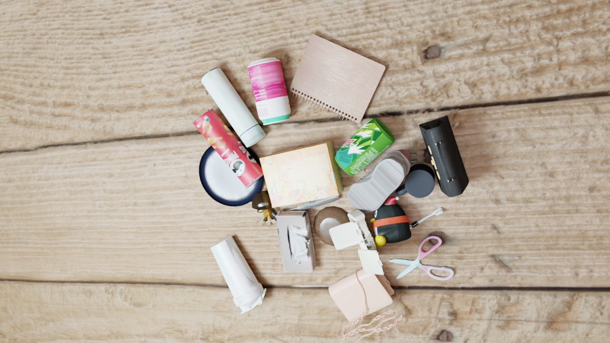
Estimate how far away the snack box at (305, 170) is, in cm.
118.8
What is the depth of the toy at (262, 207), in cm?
123.7
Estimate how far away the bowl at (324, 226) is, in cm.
122.3
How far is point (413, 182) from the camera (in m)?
1.073
